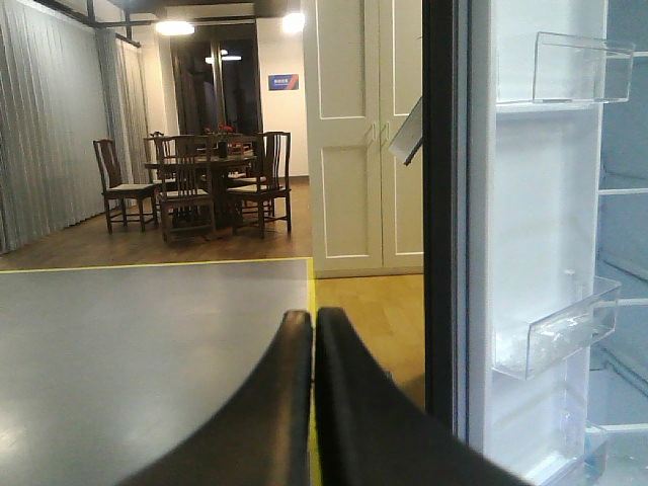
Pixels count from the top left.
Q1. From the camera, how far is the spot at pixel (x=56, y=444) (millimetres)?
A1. Roughly 1789 mm.

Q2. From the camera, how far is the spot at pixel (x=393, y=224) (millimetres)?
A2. Roughly 3458 mm.

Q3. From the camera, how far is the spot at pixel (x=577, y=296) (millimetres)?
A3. Roughly 880 mm.

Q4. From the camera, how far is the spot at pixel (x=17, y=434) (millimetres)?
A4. Roughly 1860 mm.

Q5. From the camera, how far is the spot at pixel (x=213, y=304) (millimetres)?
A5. Roughly 3157 mm.

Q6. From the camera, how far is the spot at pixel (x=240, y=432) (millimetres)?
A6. Roughly 69 mm.

